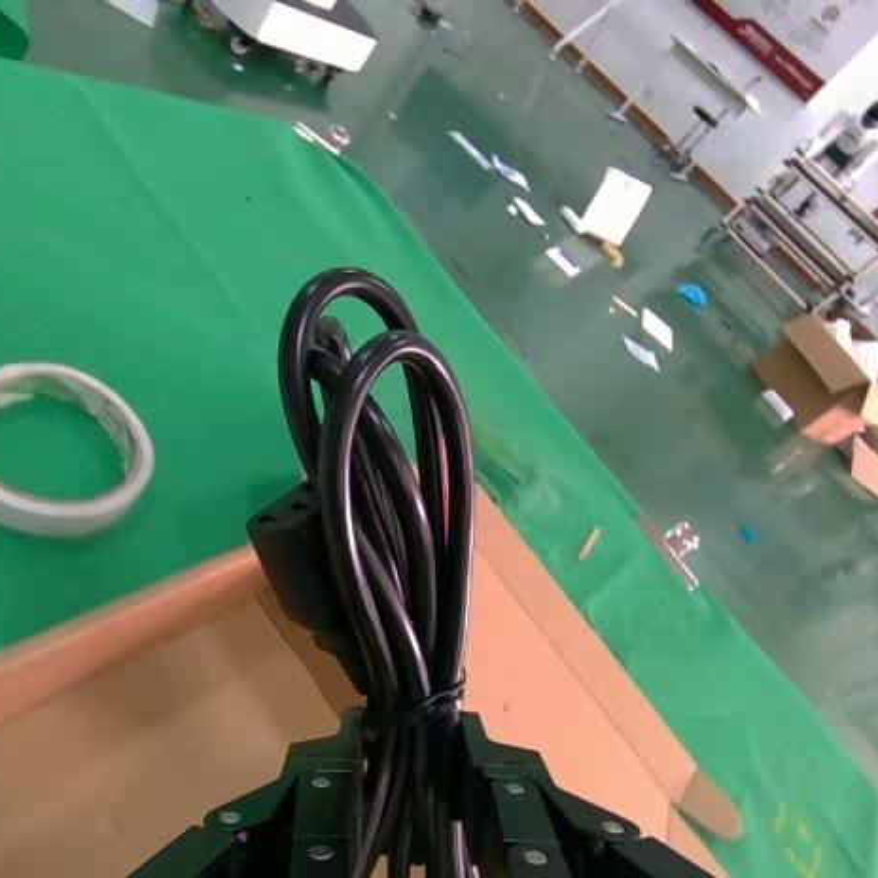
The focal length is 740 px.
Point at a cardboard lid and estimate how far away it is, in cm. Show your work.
Location: (835, 368)
Endpoints: (797, 317), (852, 387)
Apparent span = √((852 - 797)² + (387 - 317)²) = 89 px
True span ≈ 45.6 cm
Distance from the camera = focal length × true span / apparent span = 740 × 45.6 / 89 = 379.1 cm
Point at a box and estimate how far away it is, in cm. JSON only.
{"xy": [33, 774], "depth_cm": 26.0}
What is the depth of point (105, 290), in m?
0.443
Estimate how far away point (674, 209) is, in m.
5.694
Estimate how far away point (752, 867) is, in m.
0.449
